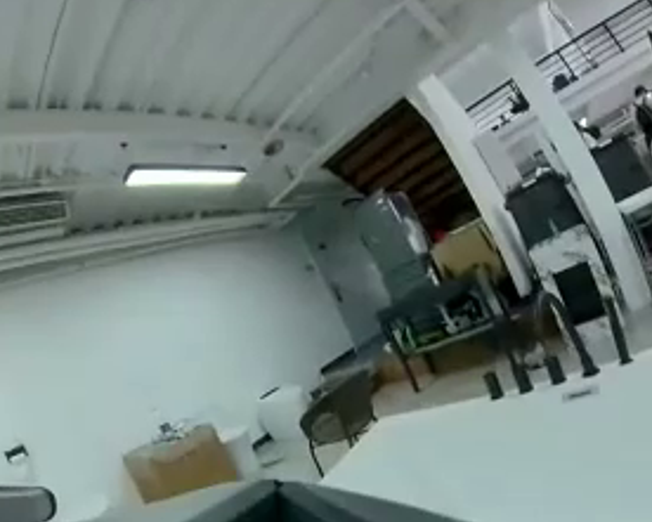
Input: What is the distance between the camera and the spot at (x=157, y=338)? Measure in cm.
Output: 315.4 cm
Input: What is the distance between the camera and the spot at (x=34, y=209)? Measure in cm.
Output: 213.8 cm
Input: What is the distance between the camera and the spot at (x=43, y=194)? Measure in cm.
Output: 217.9 cm
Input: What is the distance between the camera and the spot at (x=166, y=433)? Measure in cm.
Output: 246.5 cm
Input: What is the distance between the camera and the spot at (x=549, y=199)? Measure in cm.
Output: 282.8 cm
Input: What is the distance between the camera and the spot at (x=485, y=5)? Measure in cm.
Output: 262.1 cm
